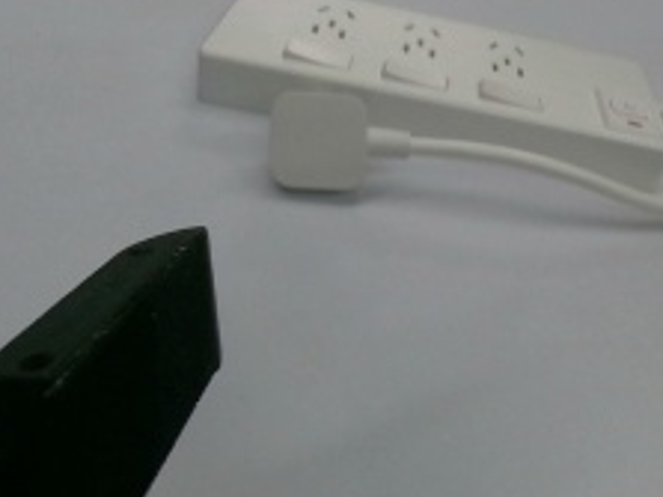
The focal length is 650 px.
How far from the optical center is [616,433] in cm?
19.1

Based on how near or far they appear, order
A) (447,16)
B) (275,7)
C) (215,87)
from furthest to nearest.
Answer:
(447,16) > (275,7) > (215,87)

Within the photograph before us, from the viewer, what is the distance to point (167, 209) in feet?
0.798

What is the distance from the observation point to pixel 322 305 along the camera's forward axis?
0.218 metres

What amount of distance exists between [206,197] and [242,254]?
0.106 ft

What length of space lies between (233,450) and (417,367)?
0.197ft

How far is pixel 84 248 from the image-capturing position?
22.7cm

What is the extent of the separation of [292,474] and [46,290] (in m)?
0.097

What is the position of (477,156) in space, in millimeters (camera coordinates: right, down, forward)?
(57, -36, 246)

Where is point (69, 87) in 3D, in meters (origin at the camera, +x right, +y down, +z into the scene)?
(-0.110, -0.069, 0.290)

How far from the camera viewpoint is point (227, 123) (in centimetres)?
28.4

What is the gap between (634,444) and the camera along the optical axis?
0.620 feet

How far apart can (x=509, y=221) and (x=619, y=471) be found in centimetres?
10.9

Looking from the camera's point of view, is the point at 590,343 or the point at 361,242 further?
the point at 361,242

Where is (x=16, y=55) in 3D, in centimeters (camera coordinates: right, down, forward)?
(-13.9, -8.6, 30.4)

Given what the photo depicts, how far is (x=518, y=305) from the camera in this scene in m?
0.226

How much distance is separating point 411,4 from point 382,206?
20.1cm

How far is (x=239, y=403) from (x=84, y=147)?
0.131m

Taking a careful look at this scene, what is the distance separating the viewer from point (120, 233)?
0.233 m

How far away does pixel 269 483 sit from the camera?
17.4 cm

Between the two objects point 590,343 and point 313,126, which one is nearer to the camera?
point 590,343

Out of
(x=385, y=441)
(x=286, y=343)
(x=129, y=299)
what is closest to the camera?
(x=129, y=299)

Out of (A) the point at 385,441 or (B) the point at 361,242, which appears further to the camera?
(B) the point at 361,242
